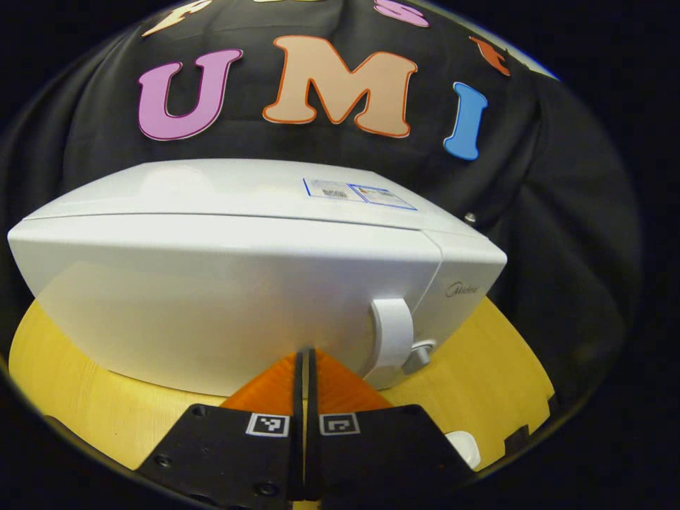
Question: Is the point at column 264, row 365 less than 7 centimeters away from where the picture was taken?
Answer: no

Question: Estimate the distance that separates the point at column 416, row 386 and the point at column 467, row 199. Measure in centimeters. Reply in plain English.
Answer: Measured point to point, the point at column 416, row 386 and the point at column 467, row 199 are 58.9 centimeters apart.

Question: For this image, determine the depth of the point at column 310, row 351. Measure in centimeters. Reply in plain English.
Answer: In this image, the depth of the point at column 310, row 351 is roughly 12.7 centimeters.

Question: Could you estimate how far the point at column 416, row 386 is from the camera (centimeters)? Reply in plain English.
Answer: From where the picture was taken, the point at column 416, row 386 is about 25.8 centimeters away.

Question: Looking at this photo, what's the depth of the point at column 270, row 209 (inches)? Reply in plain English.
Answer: The point at column 270, row 209 appears at a camera distance of 4.3 inches.

